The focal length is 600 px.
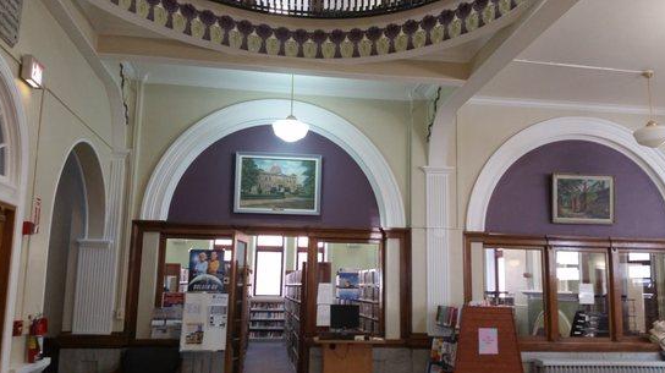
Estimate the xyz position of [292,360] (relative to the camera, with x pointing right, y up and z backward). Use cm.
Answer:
(-76, -334, -1157)

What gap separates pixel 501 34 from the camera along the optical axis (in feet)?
19.6

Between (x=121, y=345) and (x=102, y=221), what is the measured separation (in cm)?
158

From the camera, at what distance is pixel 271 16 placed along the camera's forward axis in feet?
21.6

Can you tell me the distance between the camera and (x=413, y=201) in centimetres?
845

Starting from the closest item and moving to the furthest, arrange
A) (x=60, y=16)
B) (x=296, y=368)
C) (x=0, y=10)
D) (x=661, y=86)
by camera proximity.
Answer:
(x=0, y=10) < (x=60, y=16) < (x=661, y=86) < (x=296, y=368)

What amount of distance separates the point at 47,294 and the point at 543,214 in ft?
22.5

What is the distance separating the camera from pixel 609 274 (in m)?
8.72

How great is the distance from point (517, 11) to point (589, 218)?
439cm

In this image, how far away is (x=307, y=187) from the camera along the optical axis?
847 cm

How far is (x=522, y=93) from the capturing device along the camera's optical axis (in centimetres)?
850

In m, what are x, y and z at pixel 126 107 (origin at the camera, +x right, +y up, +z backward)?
(-2.67, 1.03, -7.83)

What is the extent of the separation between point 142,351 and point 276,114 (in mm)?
3589

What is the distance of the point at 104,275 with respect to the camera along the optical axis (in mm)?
7655

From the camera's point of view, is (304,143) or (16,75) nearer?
(16,75)

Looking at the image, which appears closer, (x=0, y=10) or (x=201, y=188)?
(x=0, y=10)

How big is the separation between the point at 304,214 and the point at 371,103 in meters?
1.87

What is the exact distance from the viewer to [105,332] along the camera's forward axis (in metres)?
7.59

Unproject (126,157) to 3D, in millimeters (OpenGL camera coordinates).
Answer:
(-2701, 385, -7920)

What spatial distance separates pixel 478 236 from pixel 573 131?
7.13ft

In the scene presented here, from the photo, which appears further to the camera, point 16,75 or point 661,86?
point 661,86

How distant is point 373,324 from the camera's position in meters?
8.91

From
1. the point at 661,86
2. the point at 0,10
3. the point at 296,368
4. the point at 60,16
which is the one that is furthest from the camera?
the point at 296,368
